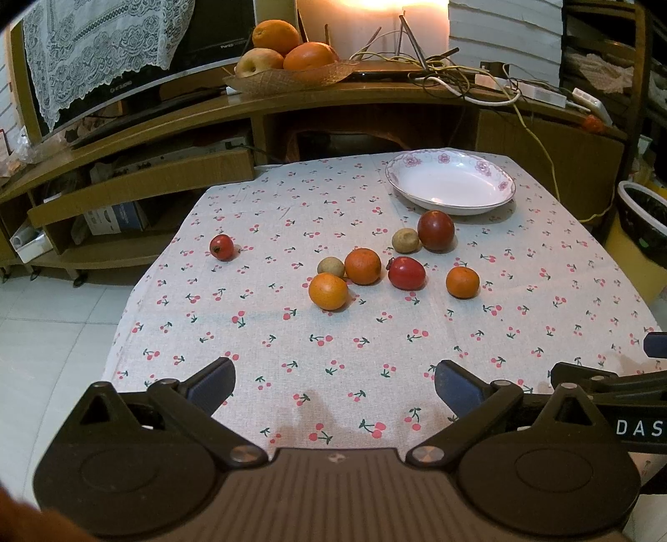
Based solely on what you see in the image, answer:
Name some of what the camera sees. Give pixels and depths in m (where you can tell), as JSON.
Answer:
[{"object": "curved brown wooden media cabinet", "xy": [292, 100], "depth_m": 0.425}, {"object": "pale tiled floor", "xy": [54, 342]}]

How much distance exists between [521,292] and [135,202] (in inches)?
30.93

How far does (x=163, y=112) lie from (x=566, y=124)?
2.880 ft

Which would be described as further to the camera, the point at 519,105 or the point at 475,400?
the point at 519,105

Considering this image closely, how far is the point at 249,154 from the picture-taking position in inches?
18.37

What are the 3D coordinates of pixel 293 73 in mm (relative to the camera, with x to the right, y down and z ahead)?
(-63, -322, 380)

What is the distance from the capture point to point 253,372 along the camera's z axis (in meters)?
0.23

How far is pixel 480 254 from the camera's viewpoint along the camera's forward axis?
0.31 m

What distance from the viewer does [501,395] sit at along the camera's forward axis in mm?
83

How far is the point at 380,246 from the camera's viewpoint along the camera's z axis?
1.105ft

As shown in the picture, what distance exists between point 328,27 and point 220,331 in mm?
839

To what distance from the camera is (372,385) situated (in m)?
0.22

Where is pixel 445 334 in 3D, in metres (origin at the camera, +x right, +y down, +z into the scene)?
(0.091, 0.038, 0.245)

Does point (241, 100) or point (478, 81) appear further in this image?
point (478, 81)

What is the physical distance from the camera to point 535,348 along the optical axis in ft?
0.73

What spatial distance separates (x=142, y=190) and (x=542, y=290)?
2.153 feet

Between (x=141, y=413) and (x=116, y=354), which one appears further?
(x=116, y=354)

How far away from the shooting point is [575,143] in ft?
1.52
